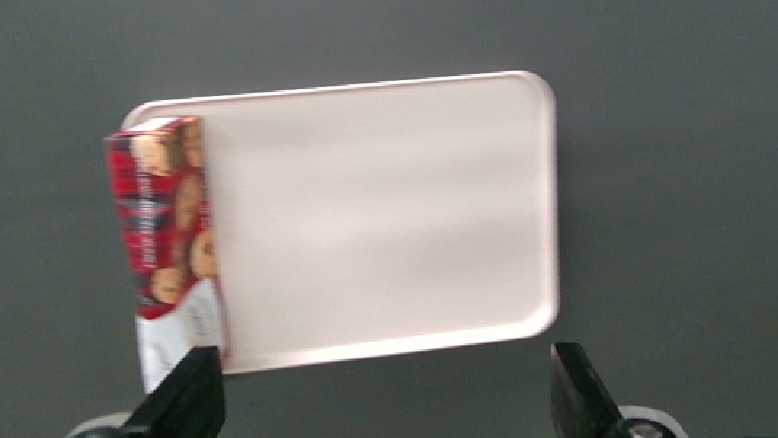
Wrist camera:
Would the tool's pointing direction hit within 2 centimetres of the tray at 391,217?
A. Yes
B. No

B.

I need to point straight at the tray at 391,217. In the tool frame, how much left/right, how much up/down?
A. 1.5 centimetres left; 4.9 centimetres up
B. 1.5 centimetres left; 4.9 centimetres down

B.

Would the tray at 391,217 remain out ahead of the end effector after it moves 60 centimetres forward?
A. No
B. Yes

A.

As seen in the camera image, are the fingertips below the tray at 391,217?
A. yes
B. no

A.

